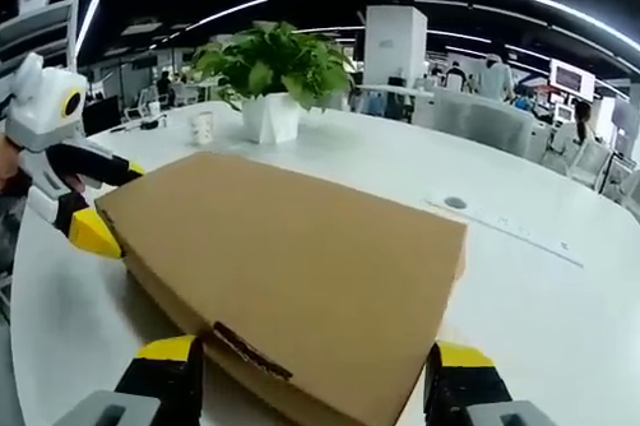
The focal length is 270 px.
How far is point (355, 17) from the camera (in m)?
4.66
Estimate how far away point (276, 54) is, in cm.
50.9
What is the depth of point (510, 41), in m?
3.80
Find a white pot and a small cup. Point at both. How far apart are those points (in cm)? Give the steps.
White pot: pixel (281, 117), depth ≈ 61.2 cm
Small cup: pixel (205, 126), depth ≈ 64.0 cm
Difference across the image ≈ 20.4 cm
Depth difference = 64.0 − 61.2 = 2.8 cm
Straight-line distance = √(difference across the image² + depth difference²) = √(20.4² + 2.8²) = 20.6 cm
